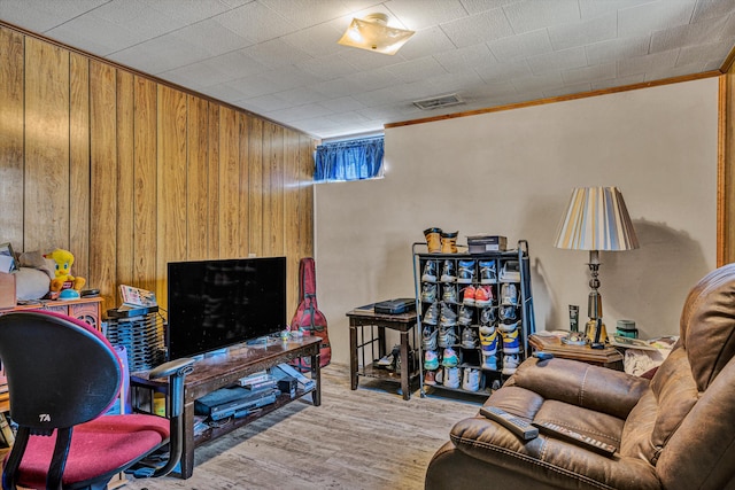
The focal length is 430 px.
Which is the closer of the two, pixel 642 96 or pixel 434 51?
pixel 434 51

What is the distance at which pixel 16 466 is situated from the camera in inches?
50.7

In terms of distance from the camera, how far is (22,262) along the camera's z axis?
2250mm

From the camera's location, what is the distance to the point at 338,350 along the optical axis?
4.49 m

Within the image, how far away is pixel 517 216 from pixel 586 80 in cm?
113

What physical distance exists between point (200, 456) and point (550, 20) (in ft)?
10.4

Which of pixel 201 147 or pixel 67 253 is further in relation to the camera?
pixel 201 147

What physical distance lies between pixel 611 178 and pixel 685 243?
0.68 m

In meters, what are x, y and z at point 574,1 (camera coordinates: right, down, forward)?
(1.03, -1.21, 2.14)

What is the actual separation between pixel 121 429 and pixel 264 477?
3.37 ft

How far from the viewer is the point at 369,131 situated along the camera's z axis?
14.6 ft

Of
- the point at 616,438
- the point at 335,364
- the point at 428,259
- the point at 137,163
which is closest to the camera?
the point at 616,438

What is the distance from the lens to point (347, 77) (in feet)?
10.1

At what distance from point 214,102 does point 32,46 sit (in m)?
1.26

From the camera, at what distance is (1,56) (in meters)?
2.29

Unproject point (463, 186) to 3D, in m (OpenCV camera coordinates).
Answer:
(0.86, -0.53, 3.86)

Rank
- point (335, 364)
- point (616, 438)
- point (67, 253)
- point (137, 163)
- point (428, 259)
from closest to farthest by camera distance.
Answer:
point (616, 438) → point (67, 253) → point (137, 163) → point (428, 259) → point (335, 364)

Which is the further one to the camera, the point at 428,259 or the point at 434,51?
the point at 428,259

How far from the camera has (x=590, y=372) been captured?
7.02ft

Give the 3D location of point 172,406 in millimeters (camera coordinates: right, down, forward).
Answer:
(-692, 575, 1529)

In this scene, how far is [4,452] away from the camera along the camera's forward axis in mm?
1997

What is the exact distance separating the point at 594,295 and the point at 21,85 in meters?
3.63

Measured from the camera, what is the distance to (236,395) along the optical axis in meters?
2.86
